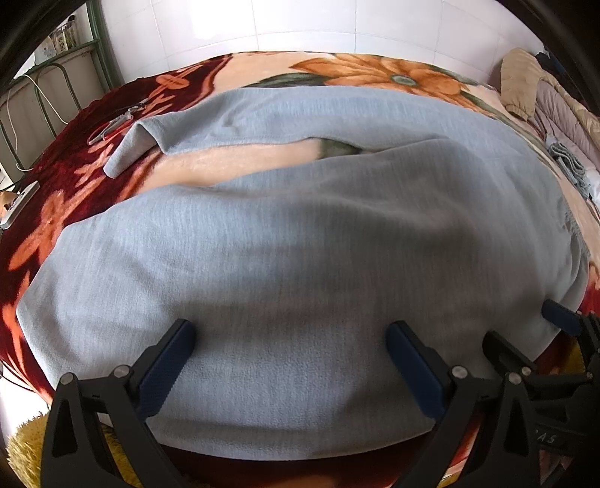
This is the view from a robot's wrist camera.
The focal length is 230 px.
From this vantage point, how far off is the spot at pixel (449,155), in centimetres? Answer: 13.6cm
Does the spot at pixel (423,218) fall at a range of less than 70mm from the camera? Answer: No
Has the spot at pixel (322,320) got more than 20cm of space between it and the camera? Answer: No
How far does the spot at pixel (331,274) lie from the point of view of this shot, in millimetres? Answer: 113mm
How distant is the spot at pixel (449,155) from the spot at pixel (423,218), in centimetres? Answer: 7.2cm
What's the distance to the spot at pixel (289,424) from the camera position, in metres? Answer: 0.083m
